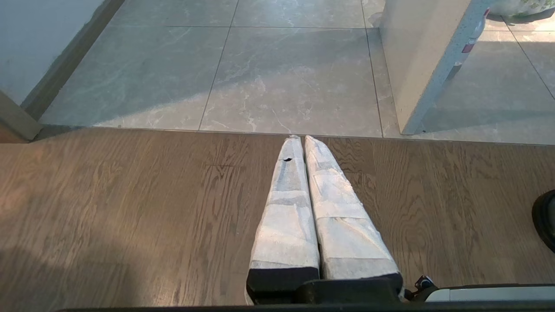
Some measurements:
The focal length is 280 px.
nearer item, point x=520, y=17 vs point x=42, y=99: Point x=42, y=99
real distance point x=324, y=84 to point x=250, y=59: 32.7 cm
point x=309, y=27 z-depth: 127.2 cm
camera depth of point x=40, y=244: 75.9 cm
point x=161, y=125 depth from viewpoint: 97.7 cm
